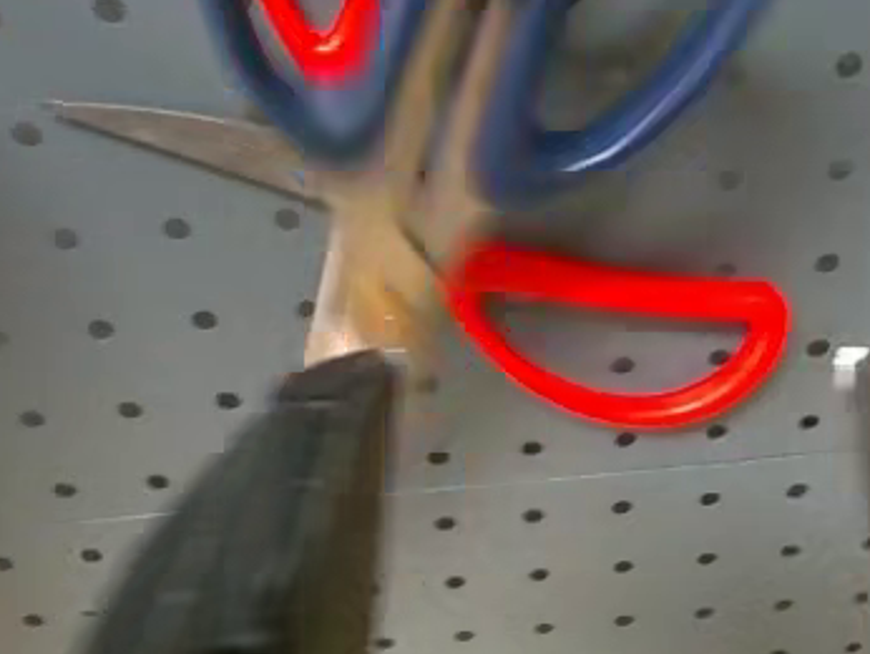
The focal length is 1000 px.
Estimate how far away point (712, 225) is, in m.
0.23
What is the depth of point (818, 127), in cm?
21.4
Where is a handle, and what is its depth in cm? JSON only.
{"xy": [499, 267], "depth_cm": 21.8}
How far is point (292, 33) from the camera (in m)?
0.18
